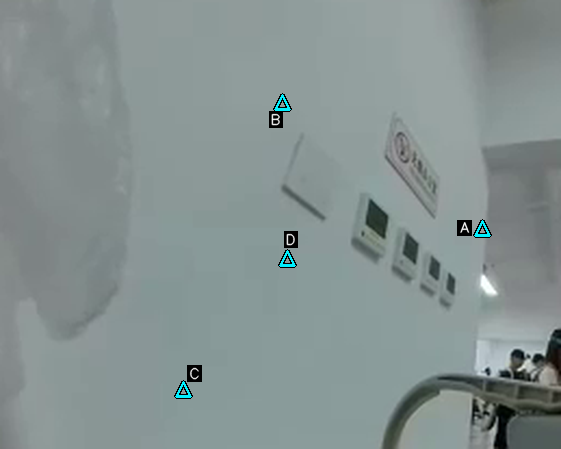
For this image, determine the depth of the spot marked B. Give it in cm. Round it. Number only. 47
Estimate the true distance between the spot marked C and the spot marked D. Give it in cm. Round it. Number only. 20
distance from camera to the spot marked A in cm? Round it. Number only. 109
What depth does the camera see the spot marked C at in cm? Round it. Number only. 32
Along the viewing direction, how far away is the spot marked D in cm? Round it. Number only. 44
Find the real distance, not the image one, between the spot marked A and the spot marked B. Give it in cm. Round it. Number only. 99
